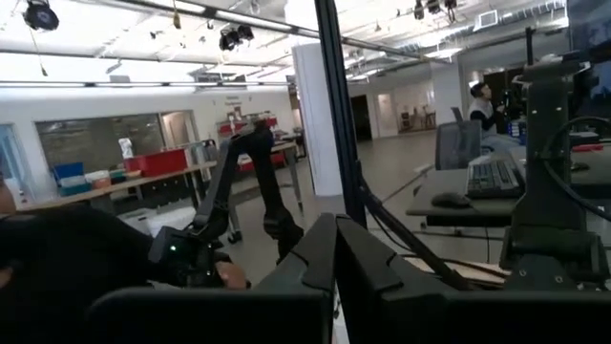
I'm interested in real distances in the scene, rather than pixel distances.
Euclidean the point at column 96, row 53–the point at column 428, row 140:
5.18 metres.
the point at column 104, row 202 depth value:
2.88 metres.
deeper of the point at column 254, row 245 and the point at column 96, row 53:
The point at column 96, row 53.
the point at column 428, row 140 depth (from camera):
5.01 metres.
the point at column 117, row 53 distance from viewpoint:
4.63 metres.
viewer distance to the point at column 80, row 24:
3.70 metres.
